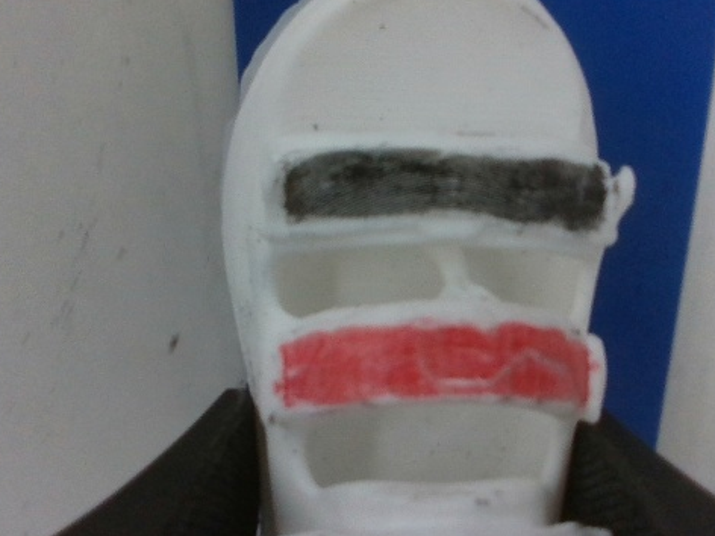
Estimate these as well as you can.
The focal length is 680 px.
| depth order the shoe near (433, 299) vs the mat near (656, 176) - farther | The mat |
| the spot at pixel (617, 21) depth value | 15 cm |
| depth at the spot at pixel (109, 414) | 17 cm |
